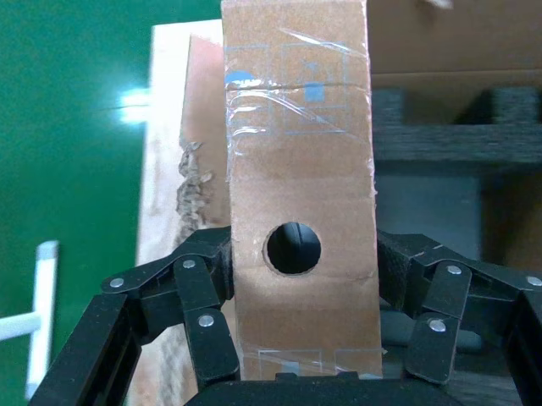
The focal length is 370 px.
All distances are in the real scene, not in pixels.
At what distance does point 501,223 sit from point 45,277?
46.62 inches

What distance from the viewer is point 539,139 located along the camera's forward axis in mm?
364

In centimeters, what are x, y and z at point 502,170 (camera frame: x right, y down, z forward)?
(25.9, -3.7, 40.9)

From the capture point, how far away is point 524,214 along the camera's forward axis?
0.418m

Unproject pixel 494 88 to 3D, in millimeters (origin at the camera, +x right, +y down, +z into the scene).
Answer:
(244, -125, 400)

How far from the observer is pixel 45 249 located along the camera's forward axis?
111.0 cm

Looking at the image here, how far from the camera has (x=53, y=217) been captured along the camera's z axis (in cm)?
110.3

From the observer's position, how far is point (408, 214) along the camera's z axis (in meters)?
0.480

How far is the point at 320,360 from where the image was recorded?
0.135m

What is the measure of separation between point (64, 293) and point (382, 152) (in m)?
1.072

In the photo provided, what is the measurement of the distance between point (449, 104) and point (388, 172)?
0.351ft

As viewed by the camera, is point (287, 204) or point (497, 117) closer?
point (287, 204)

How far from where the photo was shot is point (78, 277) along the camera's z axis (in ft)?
3.563

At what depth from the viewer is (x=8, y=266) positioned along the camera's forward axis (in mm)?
1137

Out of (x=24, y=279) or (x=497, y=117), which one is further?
(x=24, y=279)

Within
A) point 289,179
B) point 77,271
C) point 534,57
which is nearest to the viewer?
point 289,179

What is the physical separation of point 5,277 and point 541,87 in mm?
1390

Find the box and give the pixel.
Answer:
(298, 169)
